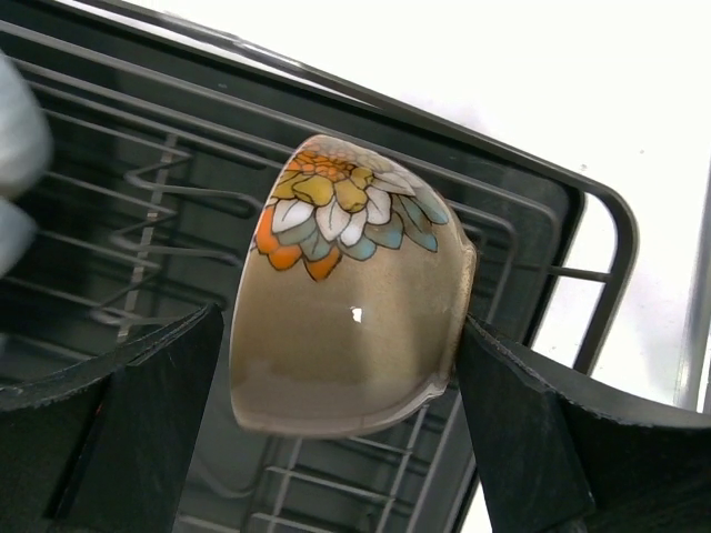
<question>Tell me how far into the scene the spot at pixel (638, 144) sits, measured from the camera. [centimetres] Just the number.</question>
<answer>28.1</answer>
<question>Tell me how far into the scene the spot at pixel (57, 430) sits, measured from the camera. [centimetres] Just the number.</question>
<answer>6.8</answer>
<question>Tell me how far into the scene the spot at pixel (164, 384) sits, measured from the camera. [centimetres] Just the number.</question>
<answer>10.6</answer>
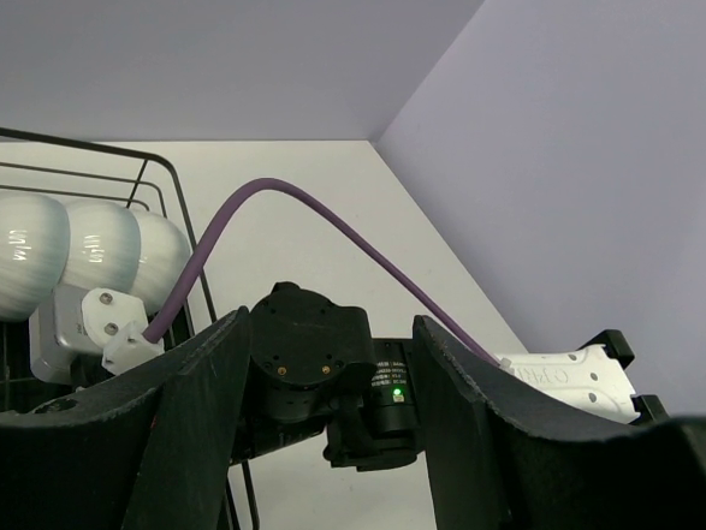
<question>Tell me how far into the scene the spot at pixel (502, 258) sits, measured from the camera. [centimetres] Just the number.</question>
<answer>100.6</answer>
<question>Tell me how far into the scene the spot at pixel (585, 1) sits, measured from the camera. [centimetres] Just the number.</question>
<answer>81.7</answer>
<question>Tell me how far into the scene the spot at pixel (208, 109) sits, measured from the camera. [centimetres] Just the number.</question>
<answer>74.8</answer>
